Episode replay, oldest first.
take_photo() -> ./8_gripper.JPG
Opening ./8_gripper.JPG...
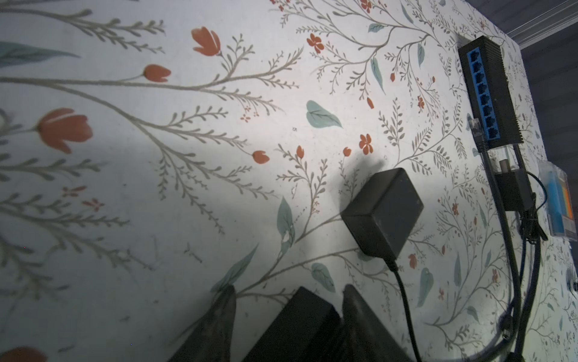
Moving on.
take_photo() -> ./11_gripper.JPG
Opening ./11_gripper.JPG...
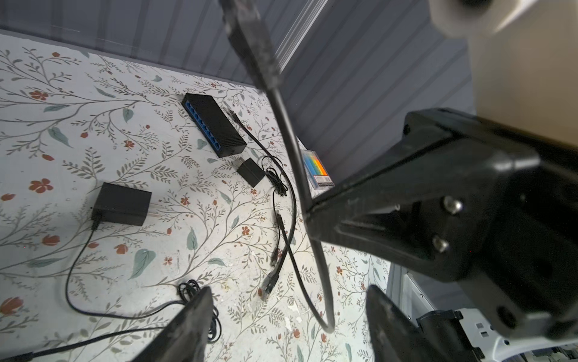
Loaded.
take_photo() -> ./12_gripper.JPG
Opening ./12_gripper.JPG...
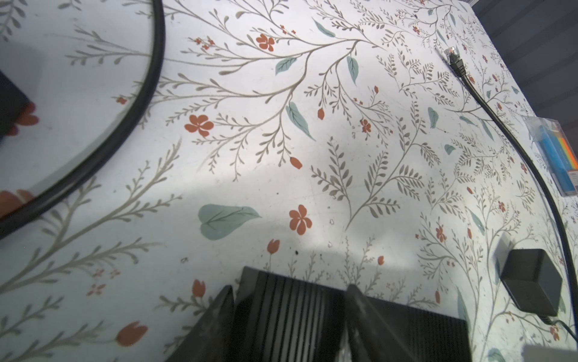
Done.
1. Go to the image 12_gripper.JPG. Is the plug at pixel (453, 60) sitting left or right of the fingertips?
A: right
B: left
A
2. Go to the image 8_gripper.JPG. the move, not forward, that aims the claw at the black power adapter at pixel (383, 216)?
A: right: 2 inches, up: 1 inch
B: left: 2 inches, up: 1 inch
A
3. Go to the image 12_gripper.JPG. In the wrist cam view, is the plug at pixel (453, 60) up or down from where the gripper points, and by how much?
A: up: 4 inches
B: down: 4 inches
A
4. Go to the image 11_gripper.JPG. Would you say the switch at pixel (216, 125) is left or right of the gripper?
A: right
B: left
B
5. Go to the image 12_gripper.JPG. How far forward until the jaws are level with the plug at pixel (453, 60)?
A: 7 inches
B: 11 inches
B
